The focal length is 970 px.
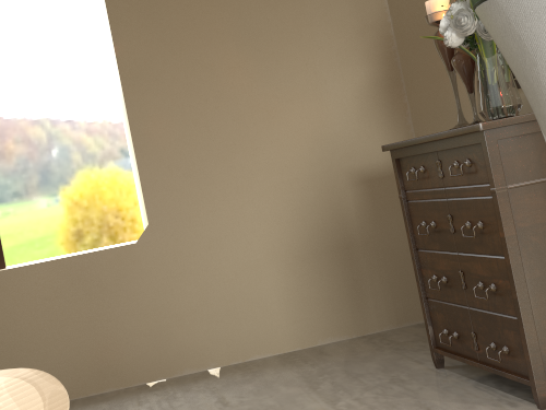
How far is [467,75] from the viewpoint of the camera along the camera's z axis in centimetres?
334

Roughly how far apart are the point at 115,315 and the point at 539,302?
2.01 meters

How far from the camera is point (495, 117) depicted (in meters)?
2.83

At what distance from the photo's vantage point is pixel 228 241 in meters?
4.30

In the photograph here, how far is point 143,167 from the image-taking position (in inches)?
166

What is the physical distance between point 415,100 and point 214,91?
2.95 feet

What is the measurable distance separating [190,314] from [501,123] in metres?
1.95

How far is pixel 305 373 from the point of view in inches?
151

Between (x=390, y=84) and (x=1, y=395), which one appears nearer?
(x=1, y=395)

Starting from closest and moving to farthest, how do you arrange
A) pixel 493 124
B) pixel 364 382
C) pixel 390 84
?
pixel 493 124 < pixel 364 382 < pixel 390 84

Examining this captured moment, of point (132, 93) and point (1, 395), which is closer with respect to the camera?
point (1, 395)

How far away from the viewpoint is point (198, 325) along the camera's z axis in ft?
14.0

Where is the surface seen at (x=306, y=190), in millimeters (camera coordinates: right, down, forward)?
(147, -65, 4380)

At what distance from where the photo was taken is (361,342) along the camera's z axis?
4262 millimetres

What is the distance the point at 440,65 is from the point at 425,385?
141cm

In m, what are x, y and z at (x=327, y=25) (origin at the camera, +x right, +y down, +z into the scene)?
(0.24, -0.81, 4.41)

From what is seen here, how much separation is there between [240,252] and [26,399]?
286 cm

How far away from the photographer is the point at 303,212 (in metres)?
4.37

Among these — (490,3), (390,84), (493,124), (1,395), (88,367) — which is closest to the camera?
(490,3)

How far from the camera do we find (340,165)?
174 inches

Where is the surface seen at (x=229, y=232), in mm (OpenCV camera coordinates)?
(-193, 121, 4303)

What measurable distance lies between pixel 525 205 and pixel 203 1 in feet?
6.67

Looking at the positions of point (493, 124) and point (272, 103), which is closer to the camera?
point (493, 124)
